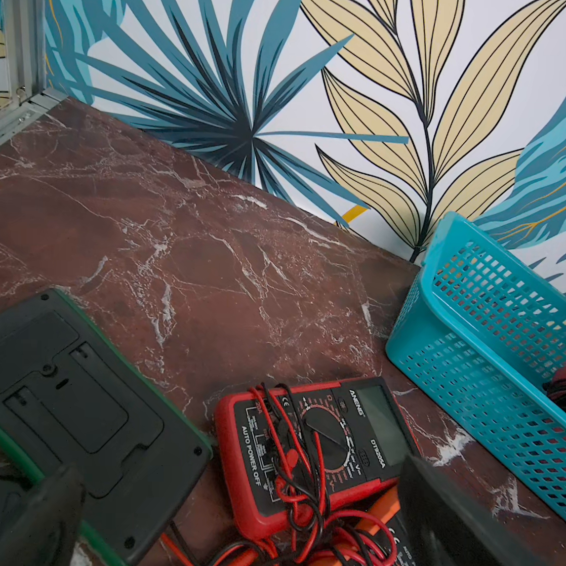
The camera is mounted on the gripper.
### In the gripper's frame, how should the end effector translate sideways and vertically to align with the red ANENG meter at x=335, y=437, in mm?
It's 75 mm right and 133 mm down.

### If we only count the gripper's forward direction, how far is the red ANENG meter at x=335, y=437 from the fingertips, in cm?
The red ANENG meter at x=335, y=437 is 12.4 cm ahead.

